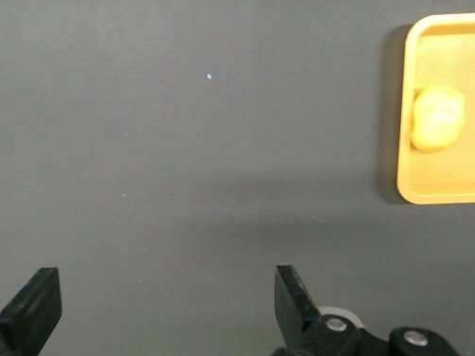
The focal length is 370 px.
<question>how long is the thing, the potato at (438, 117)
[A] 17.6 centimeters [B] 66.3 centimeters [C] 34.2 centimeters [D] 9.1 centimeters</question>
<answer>D</answer>
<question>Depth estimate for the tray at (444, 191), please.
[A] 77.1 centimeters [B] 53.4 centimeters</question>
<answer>B</answer>
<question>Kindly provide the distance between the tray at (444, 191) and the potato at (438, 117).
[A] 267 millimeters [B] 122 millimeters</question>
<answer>B</answer>
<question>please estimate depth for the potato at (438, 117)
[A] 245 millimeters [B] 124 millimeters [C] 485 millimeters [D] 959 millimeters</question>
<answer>C</answer>
